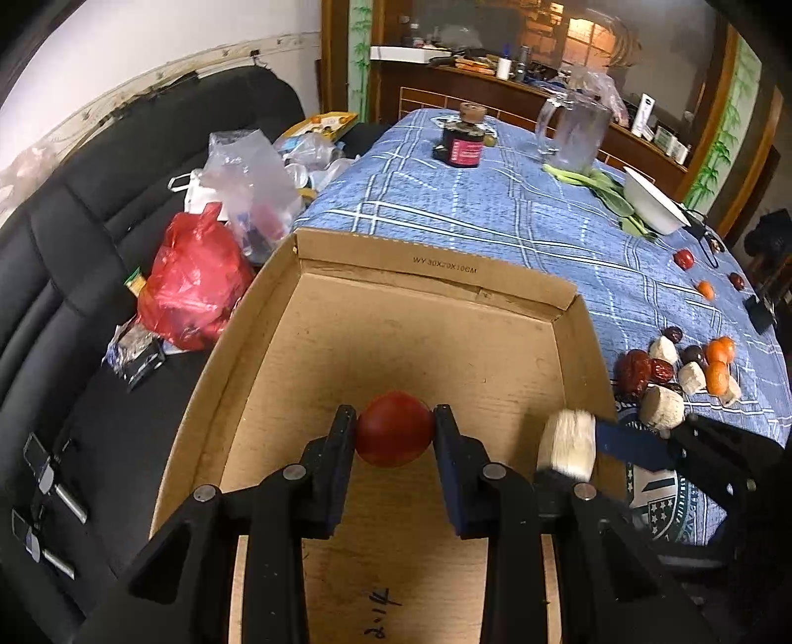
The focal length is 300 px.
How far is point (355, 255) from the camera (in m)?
0.20
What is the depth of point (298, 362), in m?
0.17
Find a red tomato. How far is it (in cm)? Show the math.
Location: (397, 425)
Endpoints: (367, 461), (419, 400)
Apparent size = √((419 − 367)² + (461 − 400)²) = 80 px
True size ≈ 3.0 cm
Distance = focal length × true size ÷ apparent size = 300 × 3.0 ÷ 80 = 11.2 cm
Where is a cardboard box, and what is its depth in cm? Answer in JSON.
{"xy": [342, 318], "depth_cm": 19.0}
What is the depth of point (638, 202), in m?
0.33
